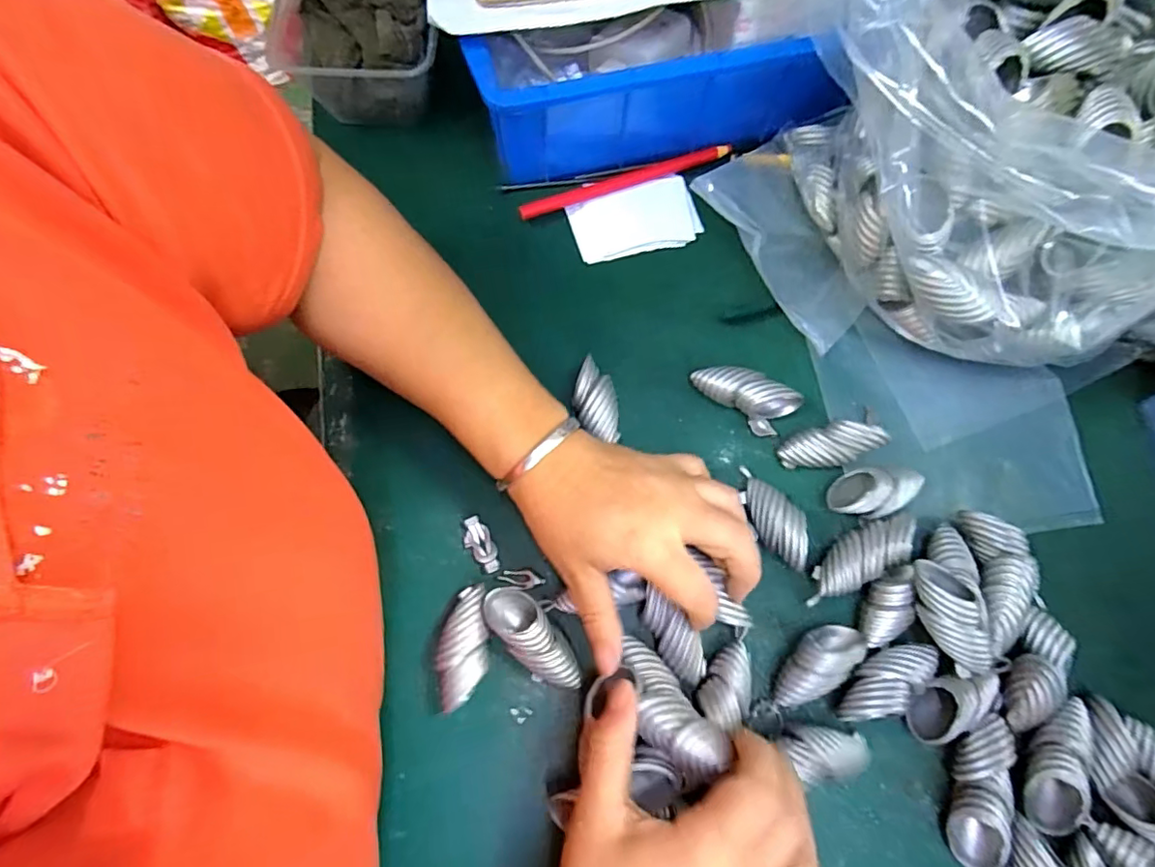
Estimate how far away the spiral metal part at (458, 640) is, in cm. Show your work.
Edges: (465, 588), (458, 708)
Actual size ≈ 6.6 cm
Apparent size = √((465 - 458)² + (708 - 588)²) = 120 px
Focal length ≈ 560 px
Depth = focal length · actual size / apparent size = 560 · 6.6 / 120 = 30.8 cm
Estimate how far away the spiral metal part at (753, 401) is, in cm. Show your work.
Edges: (693, 371), (776, 434)
Actual size ≈ 6.6 cm
Apparent size = √((776 - 693)² + (434 - 371)²) = 104 px
Depth = focal length · actual size / apparent size = 560 · 6.6 / 104 = 35.5 cm
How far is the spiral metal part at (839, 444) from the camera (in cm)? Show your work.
Edges: (779, 462), (883, 428)
Actual size ≈ 6.8 cm
Apparent size = √((883 - 779)² + (462 - 428)²) = 109 px
Depth = focal length · actual size / apparent size = 560 · 6.8 / 109 = 34.9 cm
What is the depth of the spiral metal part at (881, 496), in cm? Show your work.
Edges: (826, 492), (920, 492)
Actual size ≈ 5.6 cm
Apparent size = 920 - 826 = 94 px
Depth = focal length · actual size / apparent size = 560 · 5.6 / 94 = 33.4 cm
